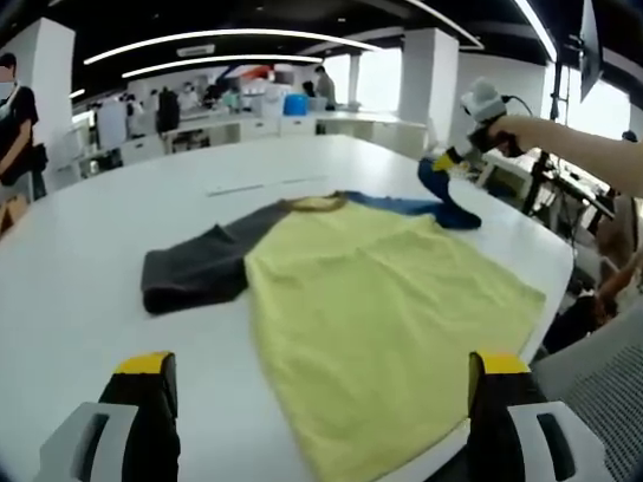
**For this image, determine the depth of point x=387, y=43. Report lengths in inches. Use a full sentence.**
Point x=387, y=43 appears at a camera distance of 155.5 in.

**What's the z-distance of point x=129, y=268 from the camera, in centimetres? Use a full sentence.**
Seen from the camera, point x=129, y=268 lies at a depth of 28.8 cm.

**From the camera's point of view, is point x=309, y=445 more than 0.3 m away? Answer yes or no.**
no

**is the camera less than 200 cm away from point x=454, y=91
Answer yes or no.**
no

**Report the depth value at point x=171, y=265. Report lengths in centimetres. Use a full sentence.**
The distance between the lens and point x=171, y=265 is 28.3 cm.

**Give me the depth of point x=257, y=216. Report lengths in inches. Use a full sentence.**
From the lens, point x=257, y=216 is about 16.4 in away.

